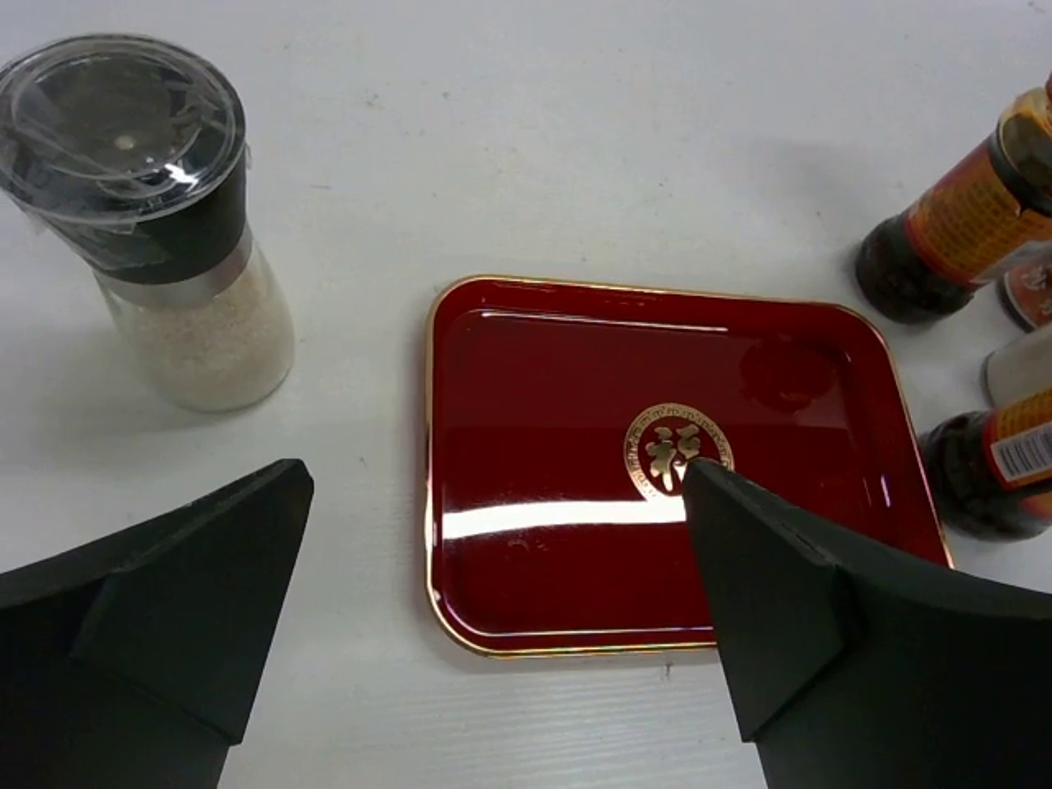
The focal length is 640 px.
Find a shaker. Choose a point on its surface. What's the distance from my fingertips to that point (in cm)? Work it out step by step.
Where the fingertips would meet: pixel (493, 474), depth ≈ 14.9 cm
Shaker: pixel (122, 127), depth ≈ 16.2 cm
Forward = object depth - fingertip depth = 16.2 - 14.9 = 1.3 cm
Right of the fingertips ≈ -9.5 cm
Down from the fingertips ≈ -8.7 cm
Total distance = sqrt(forward^2 + right^2 + down^2) = sqrt(1.3^2 + (-9.5)^2 + (-8.7)^2) = 12.9 cm
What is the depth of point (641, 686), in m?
0.26
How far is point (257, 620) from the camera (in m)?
0.12
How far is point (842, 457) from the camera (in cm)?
32.1
